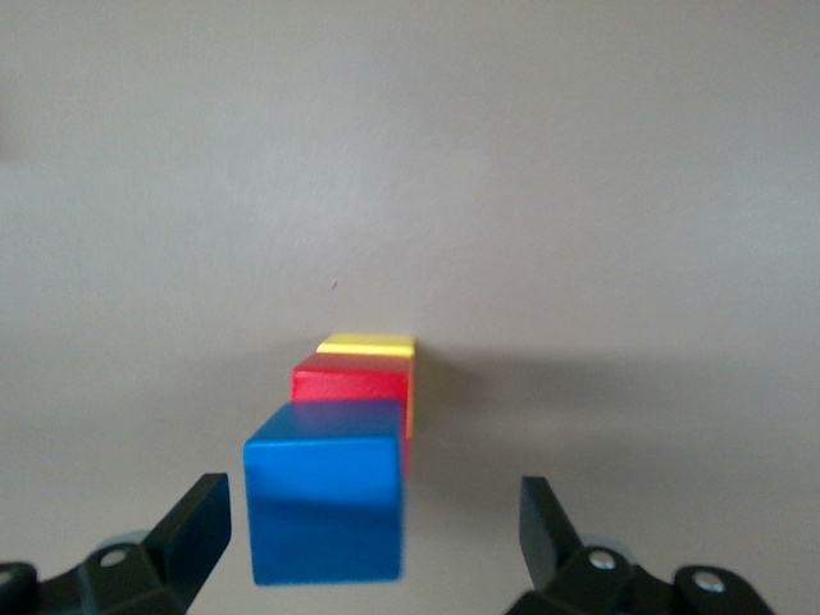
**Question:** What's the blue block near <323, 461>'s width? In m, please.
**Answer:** Roughly 0.046 m.

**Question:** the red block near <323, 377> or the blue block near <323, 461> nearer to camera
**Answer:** The blue block.

